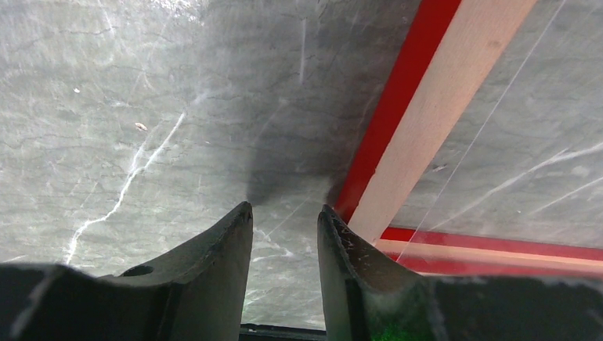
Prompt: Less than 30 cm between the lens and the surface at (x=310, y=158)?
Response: yes

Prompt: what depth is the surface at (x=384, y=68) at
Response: 10.4 cm

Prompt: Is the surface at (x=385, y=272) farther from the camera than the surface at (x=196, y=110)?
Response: no

